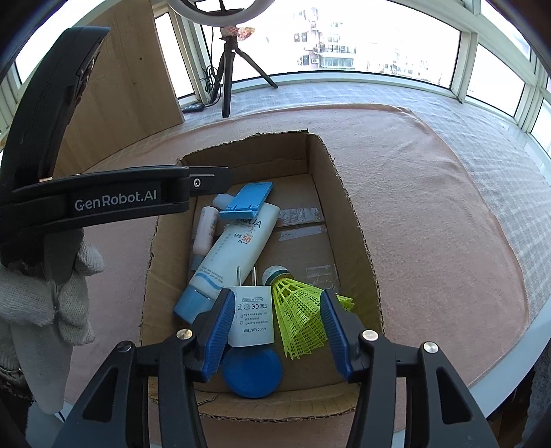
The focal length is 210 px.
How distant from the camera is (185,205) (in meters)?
0.084

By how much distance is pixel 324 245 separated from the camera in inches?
8.37

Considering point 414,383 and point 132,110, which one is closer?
point 414,383

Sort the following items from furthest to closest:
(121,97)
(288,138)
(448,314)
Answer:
(121,97) → (288,138) → (448,314)

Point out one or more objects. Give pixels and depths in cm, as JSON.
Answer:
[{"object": "pink tube", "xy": [204, 231], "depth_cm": 21.2}, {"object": "yellow shuttlecock", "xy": [300, 310], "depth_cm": 13.3}, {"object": "blue round lid", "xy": [251, 373], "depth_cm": 14.2}, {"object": "white charger", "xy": [251, 316], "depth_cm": 14.7}, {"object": "white sunscreen tube", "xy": [237, 247], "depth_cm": 18.9}, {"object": "blue phone stand", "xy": [246, 199], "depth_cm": 22.4}]

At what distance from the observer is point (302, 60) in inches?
17.21

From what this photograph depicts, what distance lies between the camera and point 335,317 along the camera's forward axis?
0.088 metres

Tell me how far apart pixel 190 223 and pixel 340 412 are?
0.239m

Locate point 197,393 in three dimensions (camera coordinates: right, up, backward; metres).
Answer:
(-0.069, -0.136, -0.141)

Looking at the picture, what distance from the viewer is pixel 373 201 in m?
0.239

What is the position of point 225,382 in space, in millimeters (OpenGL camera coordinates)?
(-42, -116, -141)

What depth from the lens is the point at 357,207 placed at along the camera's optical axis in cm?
23.7

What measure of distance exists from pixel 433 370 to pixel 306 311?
8.9 cm

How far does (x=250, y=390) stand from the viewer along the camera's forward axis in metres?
0.137

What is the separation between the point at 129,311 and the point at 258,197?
0.206 meters

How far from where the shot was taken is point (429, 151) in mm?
279

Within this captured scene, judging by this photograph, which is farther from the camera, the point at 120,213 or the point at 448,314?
the point at 448,314

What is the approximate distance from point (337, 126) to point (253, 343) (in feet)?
1.156
